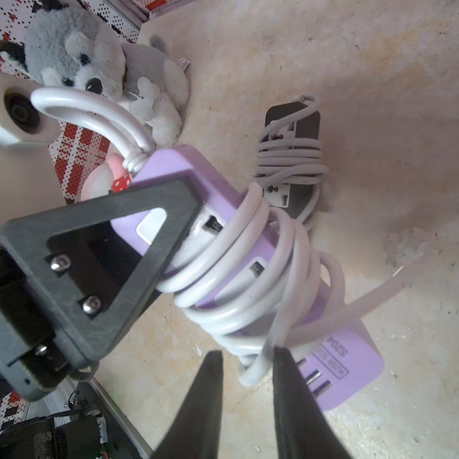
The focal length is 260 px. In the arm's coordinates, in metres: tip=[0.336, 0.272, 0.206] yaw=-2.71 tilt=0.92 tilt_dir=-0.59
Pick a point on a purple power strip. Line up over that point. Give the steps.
Purple power strip: pixel (348, 369)
Spot straight below the gripper: (304, 352)
Error right in the image: about 0.019 m
Error up in the image: about -0.007 m
Image right, in the arm's axes = (cos(yaw), sin(yaw)) = (cos(-2.71), sin(-2.71)) = (-0.908, -0.418)
Image up, in the arm's axes = (-sin(yaw), cos(yaw)) = (0.418, -0.908)
Move = error right * image right + error up * image up = 0.019 * (-0.908, -0.418) + (-0.007) * (0.418, -0.908) = (-0.020, -0.002) m
New position = tip + move = (0.336, 0.272) + (-0.020, -0.002) = (0.316, 0.270) m
Length of the move = sqrt((-0.020)^2 + (-0.002)^2) = 0.02010 m
Lined up before the move (within 0.02 m)? 0.02010 >= 0.02, so no
